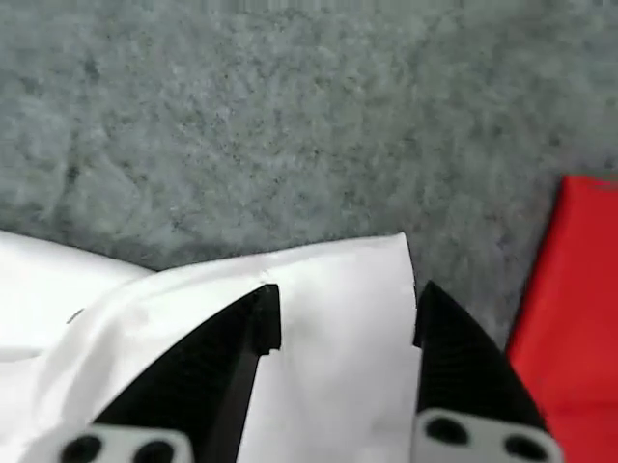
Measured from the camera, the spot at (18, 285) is 16.6 centimeters away.
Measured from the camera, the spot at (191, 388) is 8.8 centimeters away.
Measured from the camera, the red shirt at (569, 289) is 18.4 centimeters away.
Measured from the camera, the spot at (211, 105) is 16.1 centimeters away.
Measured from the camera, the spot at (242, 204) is 17.0 centimeters away.
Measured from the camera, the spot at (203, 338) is 10.5 centimeters away.
